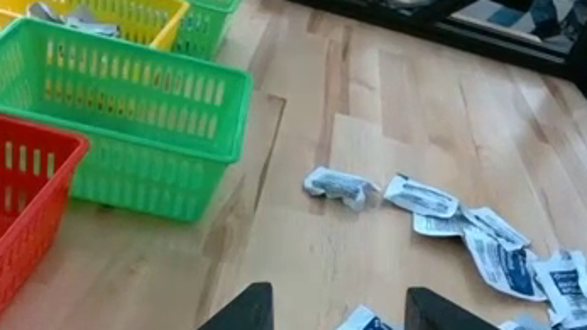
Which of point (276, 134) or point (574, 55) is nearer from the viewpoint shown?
point (276, 134)

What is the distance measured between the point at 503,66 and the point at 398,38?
143 millimetres

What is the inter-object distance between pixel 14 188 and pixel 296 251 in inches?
6.36

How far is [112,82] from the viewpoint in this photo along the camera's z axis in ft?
1.259

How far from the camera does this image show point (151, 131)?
1.295 ft

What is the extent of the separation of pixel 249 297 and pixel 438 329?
3.4 centimetres

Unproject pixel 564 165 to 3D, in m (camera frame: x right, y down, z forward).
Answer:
(0.263, 0.001, 0.531)

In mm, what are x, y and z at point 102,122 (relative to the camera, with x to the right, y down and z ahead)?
(-136, -29, 393)

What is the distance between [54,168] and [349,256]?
0.178m

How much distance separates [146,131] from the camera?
0.394 metres

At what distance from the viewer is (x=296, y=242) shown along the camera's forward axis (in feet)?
1.121

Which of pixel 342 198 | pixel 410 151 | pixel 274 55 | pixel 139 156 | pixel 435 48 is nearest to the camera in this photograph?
pixel 139 156

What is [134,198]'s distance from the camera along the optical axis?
319mm

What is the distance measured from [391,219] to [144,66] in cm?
20.0

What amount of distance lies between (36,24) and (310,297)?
250mm

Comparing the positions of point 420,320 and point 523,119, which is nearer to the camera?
point 420,320

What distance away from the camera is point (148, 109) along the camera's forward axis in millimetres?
393

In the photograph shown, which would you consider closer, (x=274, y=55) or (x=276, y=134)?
(x=276, y=134)

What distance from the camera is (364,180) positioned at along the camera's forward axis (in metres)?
0.403

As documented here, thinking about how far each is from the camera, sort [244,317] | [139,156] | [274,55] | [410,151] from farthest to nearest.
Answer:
[274,55] → [410,151] → [139,156] → [244,317]

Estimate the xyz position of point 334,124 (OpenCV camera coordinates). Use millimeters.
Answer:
(36, -35, 488)

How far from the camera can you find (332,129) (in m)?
0.478

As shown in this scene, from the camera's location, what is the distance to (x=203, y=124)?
394mm
